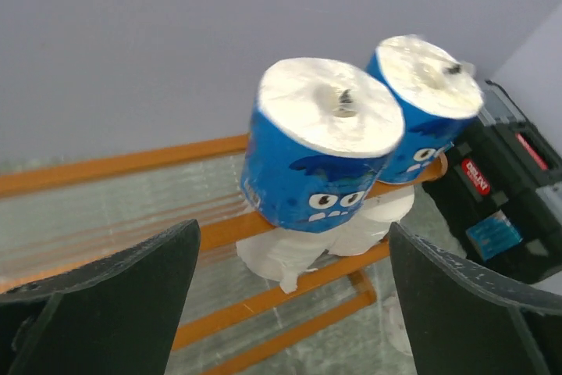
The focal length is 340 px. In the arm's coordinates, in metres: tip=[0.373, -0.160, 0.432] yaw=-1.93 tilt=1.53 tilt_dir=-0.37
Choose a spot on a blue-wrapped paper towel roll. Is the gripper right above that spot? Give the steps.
Blue-wrapped paper towel roll: pixel (327, 123)
Where the gripper would land: (199, 371)
Offset right in the picture ≈ 0.026 m
Offset up in the picture ≈ 0.096 m
Picture right, in the arm's axes = (cos(yaw), sin(yaw)) = (cos(-1.93), sin(-1.93)) = (-0.352, -0.936)
Picture up, in the arm's axes = (-sin(yaw), cos(yaw)) = (0.936, -0.352)
Move = offset right × picture right + offset up × picture up = 0.026 × (-0.352, -0.936) + 0.096 × (0.936, -0.352) = (0.081, -0.058) m
Goal = tip + move = (0.373, -0.160) + (0.081, -0.058) = (0.454, -0.218) m
Distance to move = √(0.081² + (-0.058)²) = 0.100 m
Lined up (within 0.02 m)? 0.100 ≥ 0.02, so no
